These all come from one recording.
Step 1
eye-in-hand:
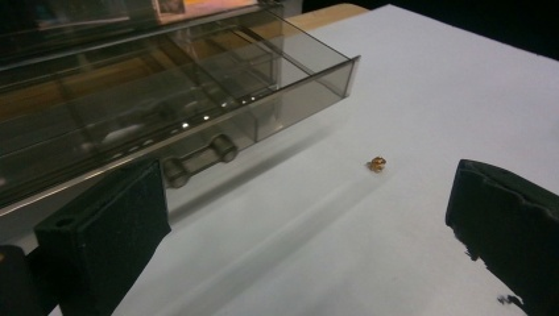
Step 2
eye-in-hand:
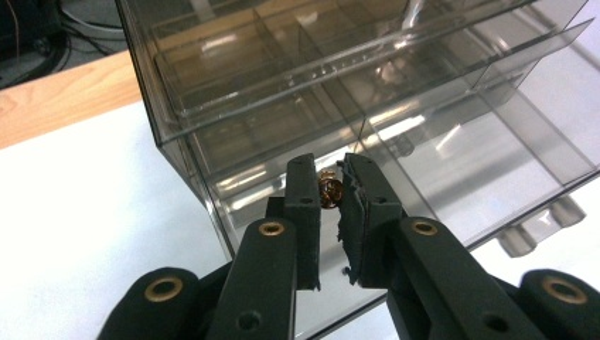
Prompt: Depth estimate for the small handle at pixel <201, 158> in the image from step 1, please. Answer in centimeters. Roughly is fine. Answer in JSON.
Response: {"estimate_cm": 13}

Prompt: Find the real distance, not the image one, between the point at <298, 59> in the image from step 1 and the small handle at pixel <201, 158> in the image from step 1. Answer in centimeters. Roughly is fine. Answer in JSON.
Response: {"estimate_cm": 12}

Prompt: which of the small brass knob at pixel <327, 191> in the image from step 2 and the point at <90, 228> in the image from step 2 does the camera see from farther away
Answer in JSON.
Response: {"estimate": "point at <90, 228> in the image from step 2"}

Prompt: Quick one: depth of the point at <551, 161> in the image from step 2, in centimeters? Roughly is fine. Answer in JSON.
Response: {"estimate_cm": 22}

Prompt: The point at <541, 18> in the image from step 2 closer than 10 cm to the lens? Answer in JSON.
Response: {"estimate": false}

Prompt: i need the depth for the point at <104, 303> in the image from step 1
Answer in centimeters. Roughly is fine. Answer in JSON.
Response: {"estimate_cm": 6}

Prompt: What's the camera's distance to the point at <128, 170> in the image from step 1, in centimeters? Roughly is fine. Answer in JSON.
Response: {"estimate_cm": 8}

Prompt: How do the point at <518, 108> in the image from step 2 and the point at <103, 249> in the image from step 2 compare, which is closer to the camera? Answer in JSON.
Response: {"estimate": "point at <103, 249> in the image from step 2"}

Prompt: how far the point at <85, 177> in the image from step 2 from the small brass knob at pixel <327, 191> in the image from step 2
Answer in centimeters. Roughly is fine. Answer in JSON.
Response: {"estimate_cm": 21}

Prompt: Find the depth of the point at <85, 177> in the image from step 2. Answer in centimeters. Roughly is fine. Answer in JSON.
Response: {"estimate_cm": 23}

